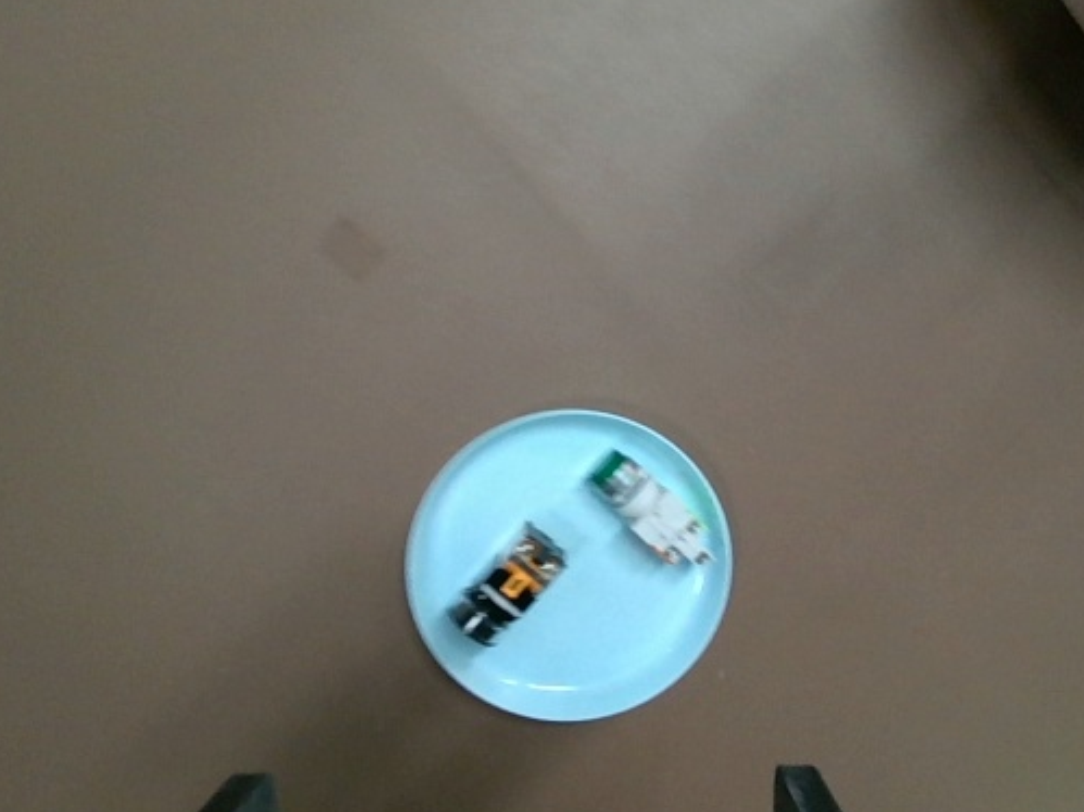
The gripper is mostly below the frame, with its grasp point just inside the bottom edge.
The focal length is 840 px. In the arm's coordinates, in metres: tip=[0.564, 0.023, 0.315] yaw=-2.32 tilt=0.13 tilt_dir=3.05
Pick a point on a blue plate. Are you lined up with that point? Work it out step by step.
Blue plate: pixel (624, 622)
Spot straight below the gripper: (521, 471)
Gap right in the picture ≈ 0.059 m
Gap up in the picture ≈ -0.093 m
Picture right, in the arm's axes = (cos(yaw), sin(yaw)) = (cos(-2.32), sin(-2.32)) = (-0.681, -0.732)
Picture up, in the arm's axes = (-sin(yaw), cos(yaw)) = (0.732, -0.681)
Move = gap right * picture right + gap up * picture up = 0.059 * (-0.681, -0.732) + (-0.093) * (0.732, -0.681) = (-0.108, 0.020) m
Goal = tip + move = (0.564, 0.023) + (-0.108, 0.020) = (0.456, 0.043) m
Length of the move = sqrt((-0.108)^2 + 0.020^2) = 0.110 m
Lined up (within 0.02 m)? 0.110 >= 0.02, so no
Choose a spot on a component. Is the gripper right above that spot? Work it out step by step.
Component: pixel (657, 515)
Spot straight below the gripper: (521, 471)
Gap right in the picture ≈ 0.074 m
Gap up in the picture ≈ -0.020 m
Picture right, in the arm's axes = (cos(yaw), sin(yaw)) = (cos(-2.32), sin(-2.32)) = (-0.681, -0.732)
Picture up, in the arm's axes = (-sin(yaw), cos(yaw)) = (0.732, -0.681)
Move = gap right * picture right + gap up * picture up = 0.074 * (-0.681, -0.732) + (-0.020) * (0.732, -0.681) = (-0.065, -0.041) m
Goal = tip + move = (0.564, 0.023) + (-0.065, -0.041) = (0.499, -0.018) m
Length of the move = sqrt((-0.065)^2 + (-0.041)^2) = 0.077 m
Lined up (within 0.02 m)? 0.077 >= 0.02, so no
